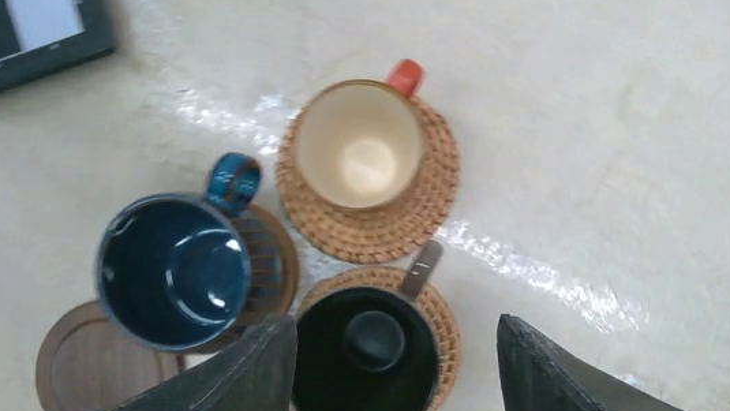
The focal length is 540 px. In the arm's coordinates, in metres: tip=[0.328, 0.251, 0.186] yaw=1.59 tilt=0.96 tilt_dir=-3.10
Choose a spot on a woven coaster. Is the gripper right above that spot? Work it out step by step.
Woven coaster: pixel (384, 234)
Going straight down, the gripper lands at: (404, 321)
Error right in the picture ≈ -0.014 m
Error up in the picture ≈ 0.048 m
Picture right, in the arm's axes = (cos(yaw), sin(yaw)) = (cos(1.59), sin(1.59)) = (-0.019, 1.000)
Picture up, in the arm's axes = (-sin(yaw), cos(yaw)) = (-1.000, -0.019)
Move = error right · picture right + error up · picture up = -0.014 · (-0.019, 1.000) + 0.048 · (-1.000, -0.019) = (-0.048, -0.015) m
New position = tip + move = (0.328, 0.251) + (-0.048, -0.015) = (0.280, 0.236) m
Length of the move = √((-0.048)² + (-0.015)²) = 0.050 m
Lined up (within 0.02 m)? 0.050 ≥ 0.02, so no
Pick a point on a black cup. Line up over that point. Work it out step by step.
Black cup: pixel (369, 358)
Going straight down, the gripper lands at: (404, 321)
Error right in the picture ≈ -0.022 m
Error up in the picture ≈ -0.023 m
Picture right, in the arm's axes = (cos(yaw), sin(yaw)) = (cos(1.59), sin(1.59)) = (-0.019, 1.000)
Picture up, in the arm's axes = (-sin(yaw), cos(yaw)) = (-1.000, -0.019)
Move = error right · picture right + error up · picture up = -0.022 · (-0.019, 1.000) + (-0.023) · (-1.000, -0.019) = (0.023, -0.022) m
New position = tip + move = (0.328, 0.251) + (0.023, -0.022) = (0.351, 0.229) m
Length of the move = √(0.023² + (-0.022)²) = 0.032 m
Lined up before the move (within 0.02 m)? 0.032 ≥ 0.02, so no
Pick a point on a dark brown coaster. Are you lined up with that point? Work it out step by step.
Dark brown coaster: pixel (93, 367)
Going straight down, the gripper lands at: (404, 321)
Error right in the picture ≈ -0.188 m
Error up in the picture ≈ -0.029 m
Picture right, in the arm's axes = (cos(yaw), sin(yaw)) = (cos(1.59), sin(1.59)) = (-0.019, 1.000)
Picture up, in the arm's axes = (-sin(yaw), cos(yaw)) = (-1.000, -0.019)
Move = error right · picture right + error up · picture up = -0.188 · (-0.019, 1.000) + (-0.029) · (-1.000, -0.019) = (0.033, -0.187) m
New position = tip + move = (0.328, 0.251) + (0.033, -0.187) = (0.361, 0.064) m
Length of the move = √(0.033² + (-0.187)²) = 0.190 m
Lined up (within 0.02 m)? 0.190 ≥ 0.02, so no
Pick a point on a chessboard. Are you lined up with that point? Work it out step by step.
Chessboard: pixel (29, 12)
Going straight down, the gripper lands at: (404, 321)
Error right in the picture ≈ -0.218 m
Error up in the picture ≈ 0.176 m
Picture right, in the arm's axes = (cos(yaw), sin(yaw)) = (cos(1.59), sin(1.59)) = (-0.019, 1.000)
Picture up, in the arm's axes = (-sin(yaw), cos(yaw)) = (-1.000, -0.019)
Move = error right · picture right + error up · picture up = -0.218 · (-0.019, 1.000) + 0.176 · (-1.000, -0.019) = (-0.172, -0.221) m
New position = tip + move = (0.328, 0.251) + (-0.172, -0.221) = (0.156, 0.030) m
Length of the move = √((-0.172)² + (-0.221)²) = 0.280 m
Lined up (within 0.02 m)? 0.280 ≥ 0.02, so no
